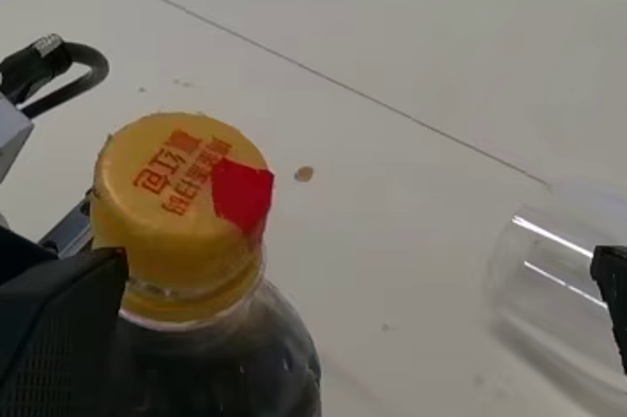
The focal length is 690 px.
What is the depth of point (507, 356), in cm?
28.1
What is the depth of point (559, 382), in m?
0.271
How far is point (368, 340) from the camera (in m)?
0.291
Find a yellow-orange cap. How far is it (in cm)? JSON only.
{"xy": [195, 264], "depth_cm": 10.8}
